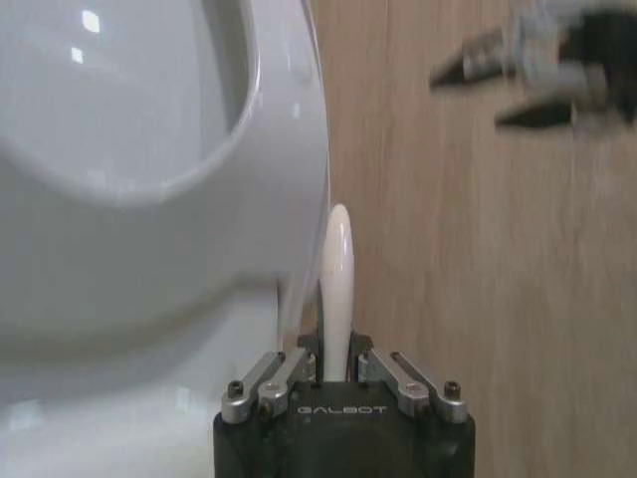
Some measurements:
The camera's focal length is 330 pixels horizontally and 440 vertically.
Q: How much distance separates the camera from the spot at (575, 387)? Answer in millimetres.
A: 423 millimetres.
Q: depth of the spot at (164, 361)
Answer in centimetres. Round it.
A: 25 centimetres.
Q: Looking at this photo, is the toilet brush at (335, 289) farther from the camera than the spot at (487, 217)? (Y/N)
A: N.
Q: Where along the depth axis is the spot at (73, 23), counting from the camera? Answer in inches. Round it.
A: 10 inches.
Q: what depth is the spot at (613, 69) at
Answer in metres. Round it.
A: 0.18 metres.
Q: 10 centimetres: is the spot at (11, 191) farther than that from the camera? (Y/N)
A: Y.
